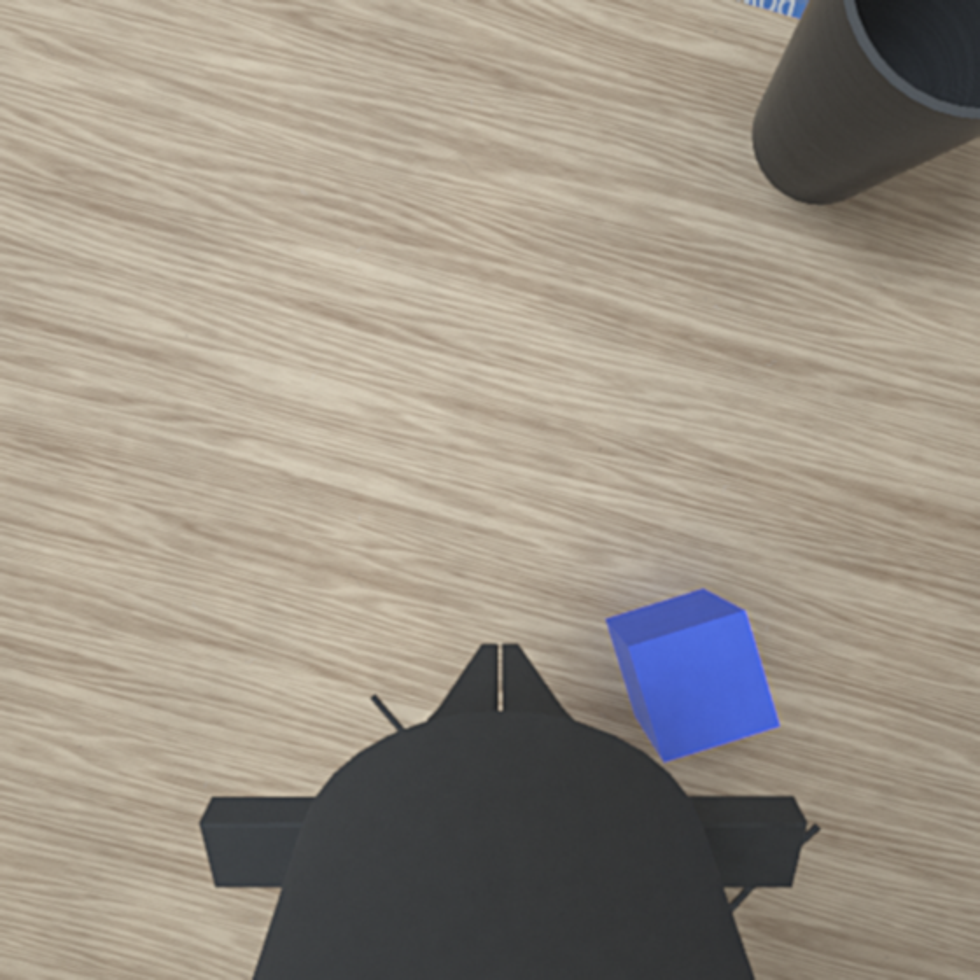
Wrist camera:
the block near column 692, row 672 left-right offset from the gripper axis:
7.4 cm to the right
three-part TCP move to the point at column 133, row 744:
16.5 cm to the left, 12.6 cm down, 10.1 cm forward
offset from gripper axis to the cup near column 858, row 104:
11.7 cm to the right, 12.9 cm up
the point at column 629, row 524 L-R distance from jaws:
6.0 cm to the right
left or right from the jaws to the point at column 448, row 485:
Left
